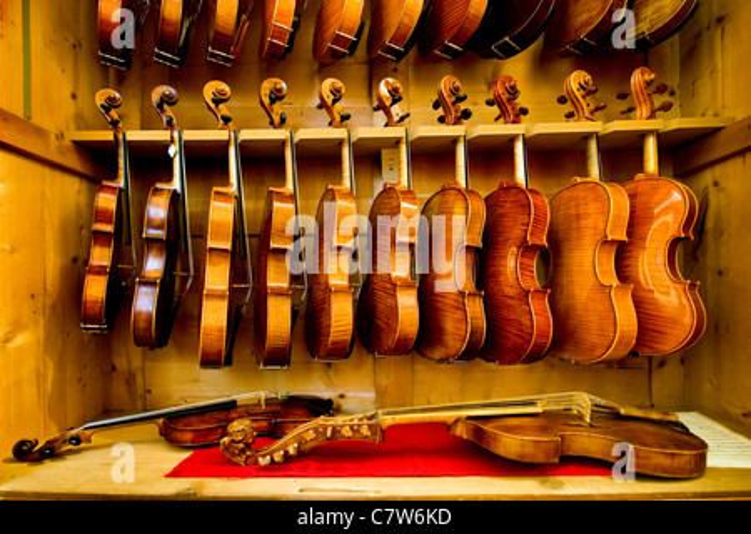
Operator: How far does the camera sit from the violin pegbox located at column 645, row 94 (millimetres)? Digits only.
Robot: 1134
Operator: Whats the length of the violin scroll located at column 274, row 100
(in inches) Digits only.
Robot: 3.8
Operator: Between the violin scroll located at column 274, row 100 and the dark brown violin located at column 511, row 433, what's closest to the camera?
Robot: dark brown violin
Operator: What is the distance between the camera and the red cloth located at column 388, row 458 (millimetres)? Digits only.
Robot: 1017
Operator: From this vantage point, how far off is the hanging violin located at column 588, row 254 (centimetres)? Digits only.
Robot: 105.1
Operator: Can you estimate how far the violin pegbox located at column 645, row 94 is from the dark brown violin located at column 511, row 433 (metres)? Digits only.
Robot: 0.728
